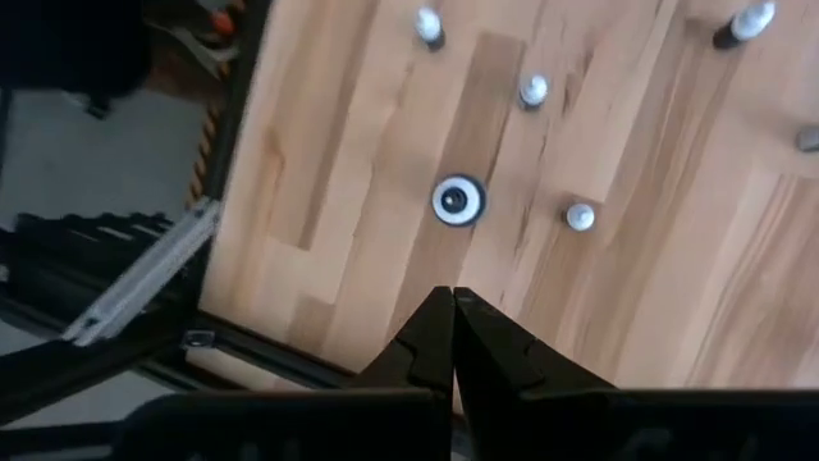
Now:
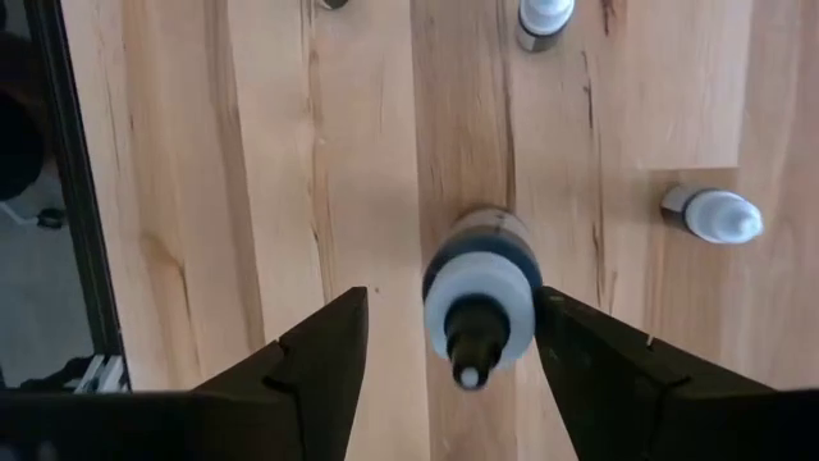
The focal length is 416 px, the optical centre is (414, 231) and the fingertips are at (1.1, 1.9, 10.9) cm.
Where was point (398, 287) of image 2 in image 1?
[410, 210]
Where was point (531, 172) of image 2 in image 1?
[503, 172]
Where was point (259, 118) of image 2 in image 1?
[367, 92]
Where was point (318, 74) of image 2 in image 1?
[409, 80]
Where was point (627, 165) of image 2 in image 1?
[552, 185]
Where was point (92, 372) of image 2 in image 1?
[200, 204]
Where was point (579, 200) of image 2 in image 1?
[522, 195]
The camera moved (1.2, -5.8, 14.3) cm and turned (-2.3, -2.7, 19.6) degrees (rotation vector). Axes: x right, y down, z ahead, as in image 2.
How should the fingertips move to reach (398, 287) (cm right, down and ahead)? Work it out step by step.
Same point in image 1: (410, 210)
Lens distortion: small
Without the rotation = (410, 210) rotated by (2.3, 2.7, -19.6) degrees = (420, 193)
Parallax in y = 193 − 287 = -94 px
Pixels from centre = 193 − 231 = -38 px
Depth = (focal length × move down − pixels from centre × move ahead) / parallax = (416 × (-5.8) − (-38) × 14.3) / (-94) = (-2412.8 − (-543.4)) / (-94) = -1869.4 / (-94) = 19.9 cm
Right of the camera = (x − centre x) × depth / focal length = (398 − 414) × 19.9 / 416 = -0.8 cm
Down from the camera = (y − centre y) × depth / focal length = (287 − 231) × 19.9 / 416 = 2.7 cm
Offset = (right, down, depth) − fingertips = (-0.8, 2.7, 19.9) − (1.1, 1.9, 10.9) = (-1.9, 0.8, 9.0) cm
If I closed now, would that point be between the fingertips? no
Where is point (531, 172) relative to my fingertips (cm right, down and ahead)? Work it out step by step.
Same point in image 1: (503, 172)
Lens distortion: small
Without the rotation = (503, 172) rotated by (2.3, 2.7, -19.6) degrees = (496, 124)
Parallax in y = 124 − 172 = -48 px
Pixels from centre = 124 − 231 = -107 px
Depth = (focal length × move down − pixels from centre × move ahead) / parallax = (416 × (-5.8) − (-107) × 14.3) / (-48) = (-2412.8 − (-1530.1)) / (-48) = -882.7 / (-48) = 18.4 cm
Right of the camera = (x − centre x) × depth / focal length = (531 − 414) × 18.4 / 416 = 5.2 cm
Down from the camera = (y − centre y) × depth / focal length = (172 − 231) × 18.4 / 416 = -2.6 cm
Offset = (right, down, depth) − fingertips = (5.2, -2.6, 18.4) − (1.1, 1.9, 10.9) = (4.1, -4.5, 7.5) cm
If I closed now, would that point be between the fingertips? no
